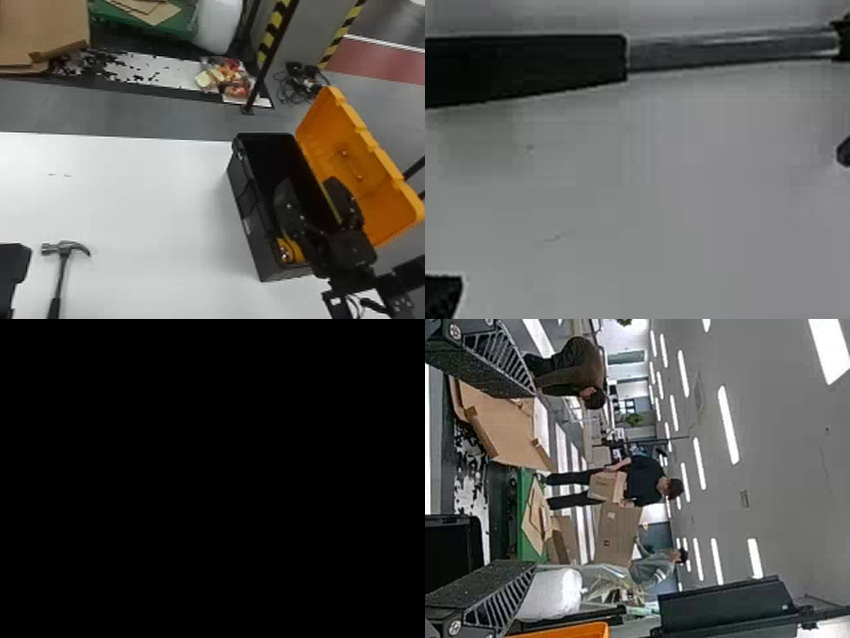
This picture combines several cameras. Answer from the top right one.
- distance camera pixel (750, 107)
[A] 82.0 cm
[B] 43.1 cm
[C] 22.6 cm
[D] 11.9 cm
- [C] 22.6 cm
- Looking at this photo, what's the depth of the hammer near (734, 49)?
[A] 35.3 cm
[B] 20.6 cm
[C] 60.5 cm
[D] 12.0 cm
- [B] 20.6 cm
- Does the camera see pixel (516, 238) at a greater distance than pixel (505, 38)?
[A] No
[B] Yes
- [B] Yes
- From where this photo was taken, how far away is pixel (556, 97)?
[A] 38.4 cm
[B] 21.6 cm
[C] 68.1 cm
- [B] 21.6 cm
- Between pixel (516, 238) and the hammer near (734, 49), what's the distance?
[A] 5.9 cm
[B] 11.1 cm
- [B] 11.1 cm
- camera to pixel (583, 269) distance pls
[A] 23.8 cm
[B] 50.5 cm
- [A] 23.8 cm
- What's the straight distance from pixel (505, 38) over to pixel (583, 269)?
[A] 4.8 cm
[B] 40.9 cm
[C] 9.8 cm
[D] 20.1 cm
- [C] 9.8 cm
